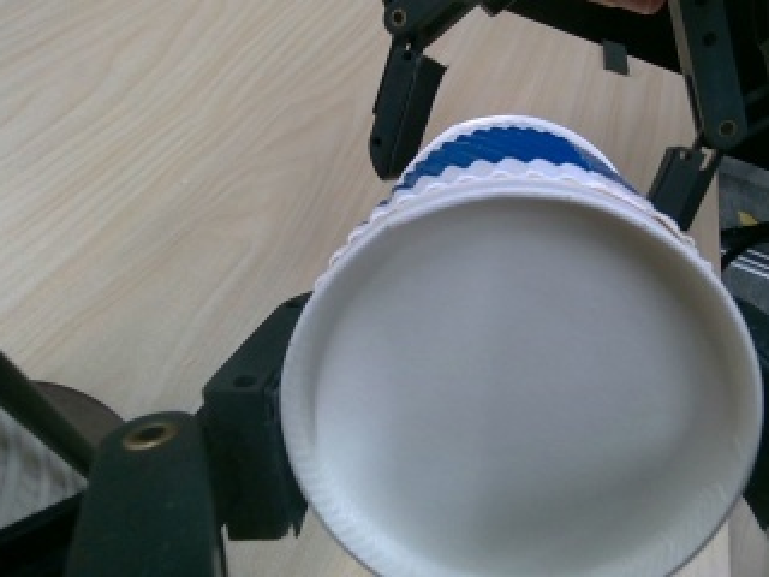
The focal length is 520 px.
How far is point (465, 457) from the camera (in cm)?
7.5
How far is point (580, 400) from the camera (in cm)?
7.3
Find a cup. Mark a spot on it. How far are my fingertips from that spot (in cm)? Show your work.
Where the fingertips would meet: at (504, 323), depth ≈ 11.4 cm
Cup: at (515, 371), depth ≈ 7.2 cm
Forward = object depth - fingertip depth = 7.2 - 11.4 = -4.2 cm
Right of the fingertips ≈ -0.2 cm
Down from the fingertips ≈ 0.4 cm
Total distance = sqrt(forward^2 + right^2 + down^2) = sqrt((-4.2)^2 + (-0.2)^2 + 0.4^2) = 4.2 cm
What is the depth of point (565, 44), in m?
0.430
